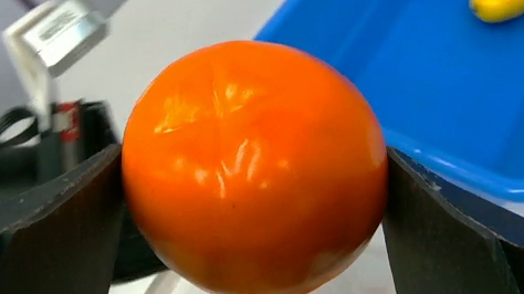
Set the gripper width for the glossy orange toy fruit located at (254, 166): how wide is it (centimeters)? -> 7.3 cm
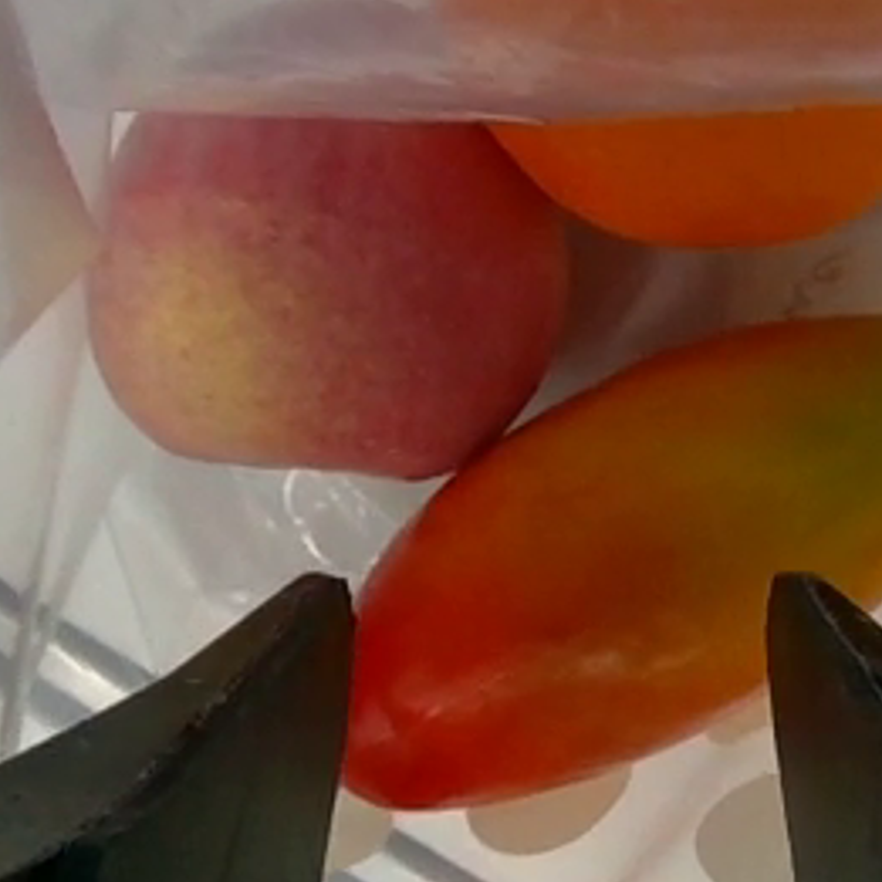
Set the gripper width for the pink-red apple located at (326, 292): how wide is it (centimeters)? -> 4.8 cm
